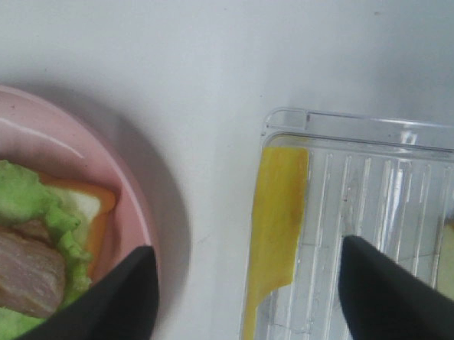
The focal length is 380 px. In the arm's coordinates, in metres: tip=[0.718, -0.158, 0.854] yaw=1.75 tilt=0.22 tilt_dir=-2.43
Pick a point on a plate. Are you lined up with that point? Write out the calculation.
Plate: pixel (39, 137)
Going straight down, the gripper lands at: (249, 227)
Offset right in the image ≈ -0.129 m
Offset up in the image ≈ 0.029 m
Image right, in the arm's axes = (cos(yaw), sin(yaw)) = (cos(1.75), sin(1.75)) = (-0.178, 0.984)
Image up, in the arm's axes = (-sin(yaw), cos(yaw)) = (-0.984, -0.178)
Move = offset right × image right + offset up × image up = -0.129 × (-0.178, 0.984) + 0.029 × (-0.984, -0.178) = (-0.006, -0.132) m
Target = tip + move = (0.718, -0.158) + (-0.006, -0.132) = (0.712, -0.290) m
Length of the move = √((-0.006)² + (-0.132)²) = 0.132 m
Lined up (within 0.02 m)? 0.132 ≥ 0.02, so no
